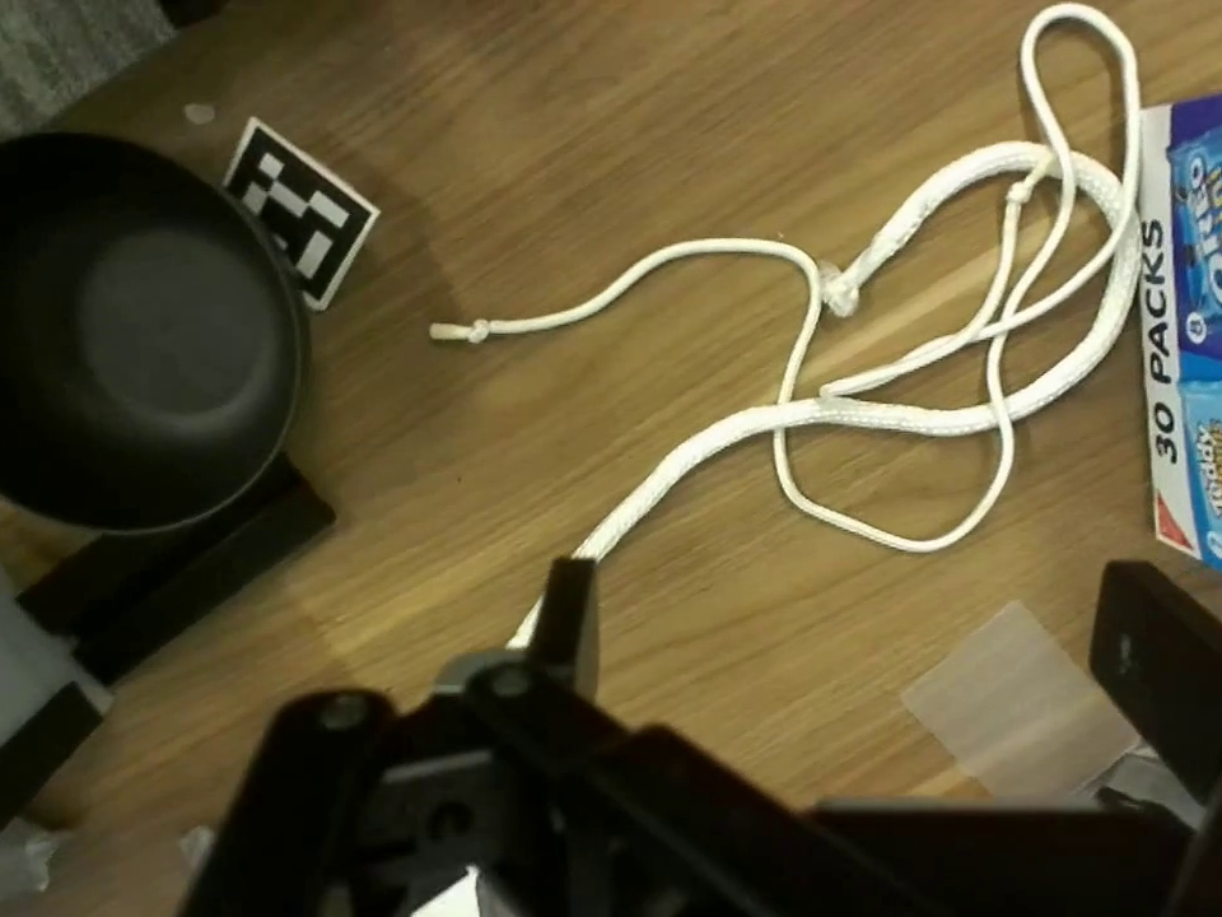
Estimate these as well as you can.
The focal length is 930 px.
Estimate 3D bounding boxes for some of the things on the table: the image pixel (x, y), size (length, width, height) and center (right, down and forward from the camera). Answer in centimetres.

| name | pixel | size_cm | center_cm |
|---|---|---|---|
| white rope | [1002, 311] | [37.2, 21.6, 1.5] | [13.0, -5.7, 48.4] |

